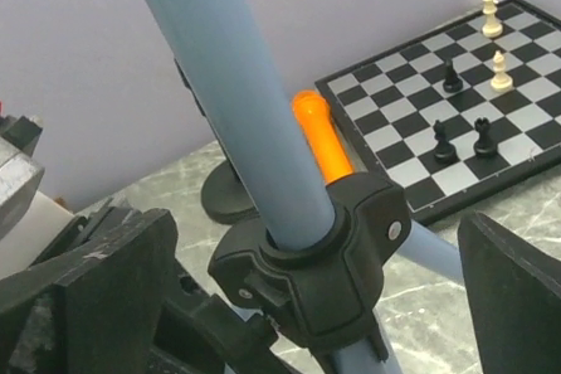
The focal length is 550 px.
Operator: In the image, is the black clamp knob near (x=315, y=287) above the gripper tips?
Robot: No.
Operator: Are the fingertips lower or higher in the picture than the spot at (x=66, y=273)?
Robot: Higher.
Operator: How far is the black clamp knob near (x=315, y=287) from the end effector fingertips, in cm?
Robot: 1.9cm.
